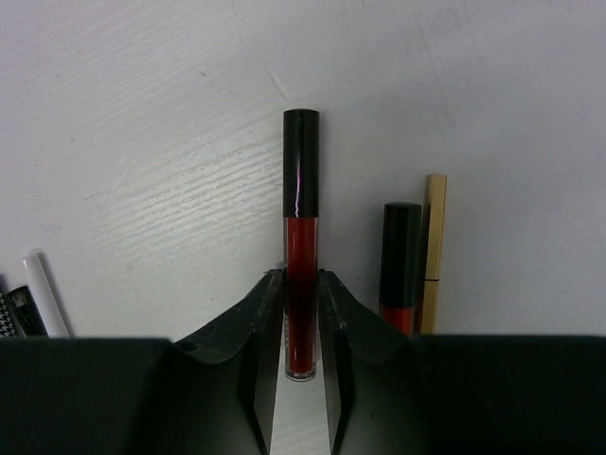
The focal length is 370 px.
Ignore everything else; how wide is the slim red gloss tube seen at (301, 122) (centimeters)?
1.2 centimeters

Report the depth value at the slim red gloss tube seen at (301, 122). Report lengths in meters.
0.129 meters

